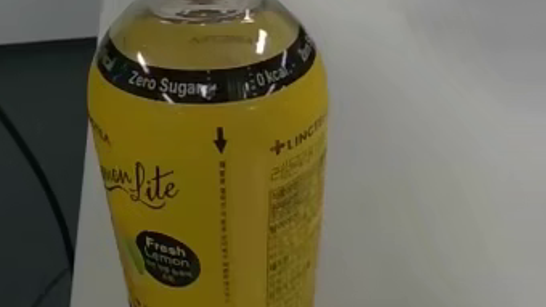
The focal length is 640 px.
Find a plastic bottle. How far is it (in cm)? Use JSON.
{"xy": [211, 124], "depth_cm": 14.0}
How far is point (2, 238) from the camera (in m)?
1.344
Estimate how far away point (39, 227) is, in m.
1.374
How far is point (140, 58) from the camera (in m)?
0.143
